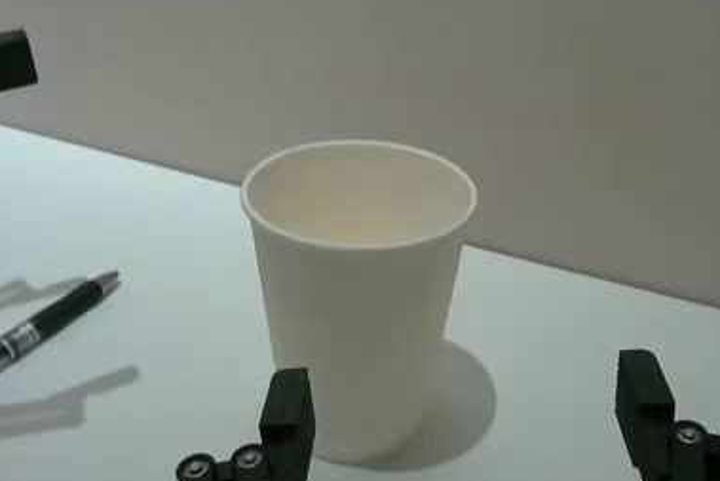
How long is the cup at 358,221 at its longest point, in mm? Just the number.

134

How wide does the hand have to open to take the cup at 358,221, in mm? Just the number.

76

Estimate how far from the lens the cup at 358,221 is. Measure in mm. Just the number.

339

